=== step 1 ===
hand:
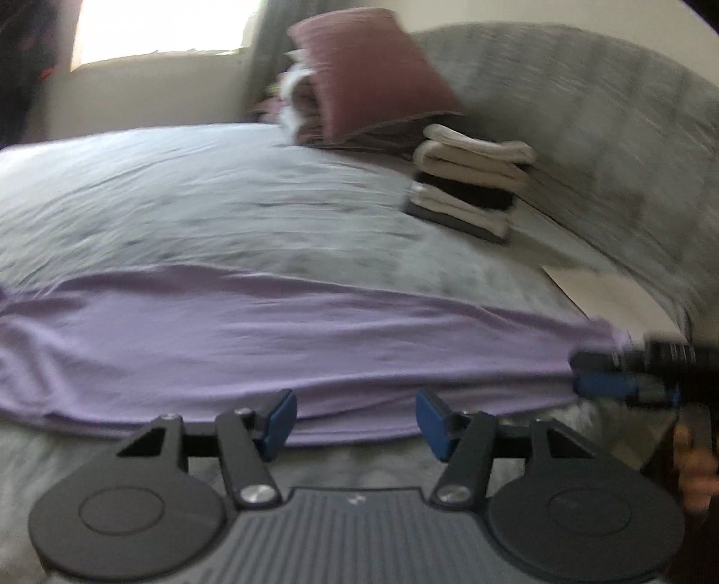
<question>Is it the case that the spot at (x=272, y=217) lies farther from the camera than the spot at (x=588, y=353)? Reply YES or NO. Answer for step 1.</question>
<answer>YES</answer>
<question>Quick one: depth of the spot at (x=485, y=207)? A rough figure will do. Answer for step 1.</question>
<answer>51 centimetres</answer>
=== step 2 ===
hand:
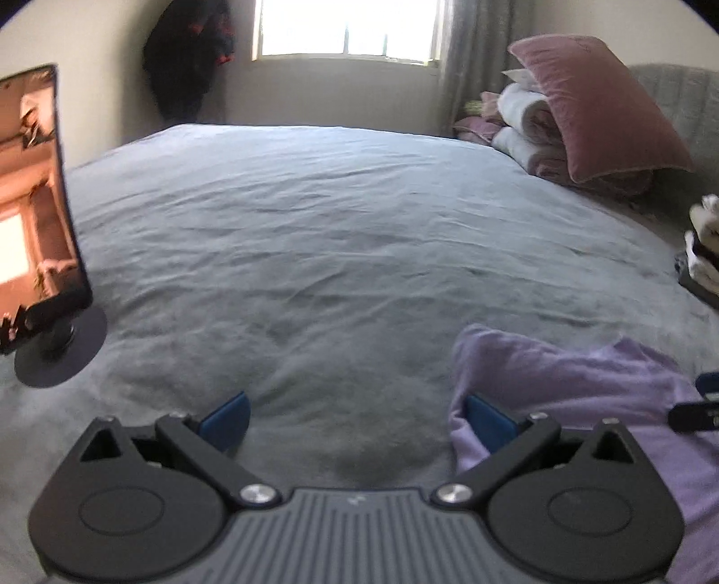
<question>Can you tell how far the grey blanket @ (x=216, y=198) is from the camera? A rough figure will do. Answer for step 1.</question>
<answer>47 centimetres</answer>
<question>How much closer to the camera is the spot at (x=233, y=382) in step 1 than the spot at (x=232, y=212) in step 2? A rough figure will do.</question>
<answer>15 centimetres</answer>
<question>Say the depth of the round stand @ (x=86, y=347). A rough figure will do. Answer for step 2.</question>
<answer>16 centimetres</answer>
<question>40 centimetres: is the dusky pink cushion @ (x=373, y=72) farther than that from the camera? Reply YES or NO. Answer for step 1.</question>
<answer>YES</answer>
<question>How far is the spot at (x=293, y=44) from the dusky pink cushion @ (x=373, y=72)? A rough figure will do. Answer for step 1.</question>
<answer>170 centimetres</answer>
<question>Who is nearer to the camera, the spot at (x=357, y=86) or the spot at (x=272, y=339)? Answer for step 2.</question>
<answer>the spot at (x=272, y=339)</answer>
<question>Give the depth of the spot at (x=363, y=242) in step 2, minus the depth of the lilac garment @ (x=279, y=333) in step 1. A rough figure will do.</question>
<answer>6 centimetres</answer>
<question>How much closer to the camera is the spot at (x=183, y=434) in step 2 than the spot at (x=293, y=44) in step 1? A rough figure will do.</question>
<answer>173 centimetres</answer>
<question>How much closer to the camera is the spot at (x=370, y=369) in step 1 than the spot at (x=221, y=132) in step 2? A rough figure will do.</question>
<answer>86 centimetres</answer>
